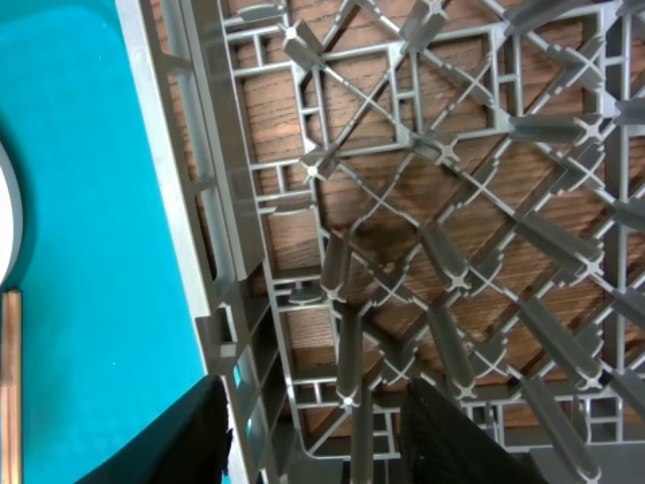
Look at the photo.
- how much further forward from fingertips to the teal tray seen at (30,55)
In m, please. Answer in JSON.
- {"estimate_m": 0.21}
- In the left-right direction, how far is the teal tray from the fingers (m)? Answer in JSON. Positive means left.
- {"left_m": 0.17}
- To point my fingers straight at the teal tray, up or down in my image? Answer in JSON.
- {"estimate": "up"}
